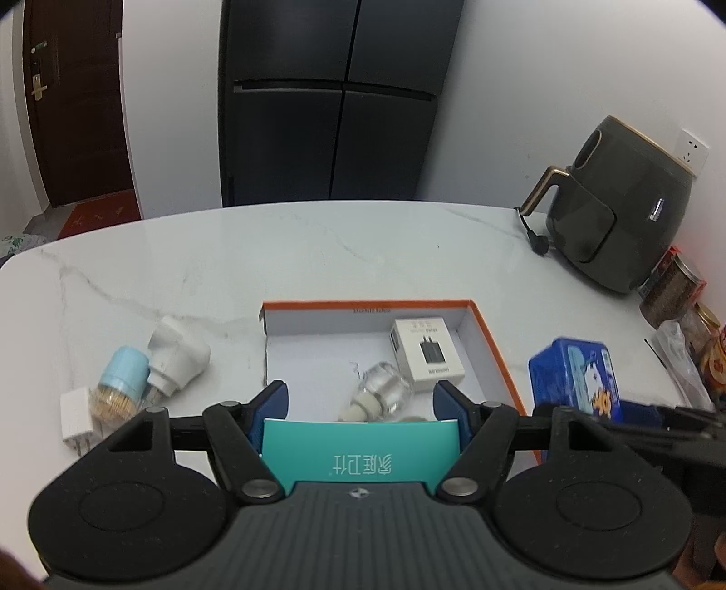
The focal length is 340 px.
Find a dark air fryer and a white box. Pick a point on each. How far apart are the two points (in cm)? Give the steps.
Dark air fryer: pixel (621, 199), depth ~ 43.4 cm
White box: pixel (424, 351), depth ~ 34.0 cm
Gap across the image ~ 44.6 cm
Depth gap = 43.4 - 34.0 = 9.4 cm
Straight-line distance = sqrt(gap across the image**2 + depth gap**2) = sqrt(44.6**2 + 9.4**2) = 45.6 cm
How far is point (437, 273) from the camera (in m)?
0.480
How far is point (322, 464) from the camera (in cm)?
10.1
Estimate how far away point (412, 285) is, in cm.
45.4
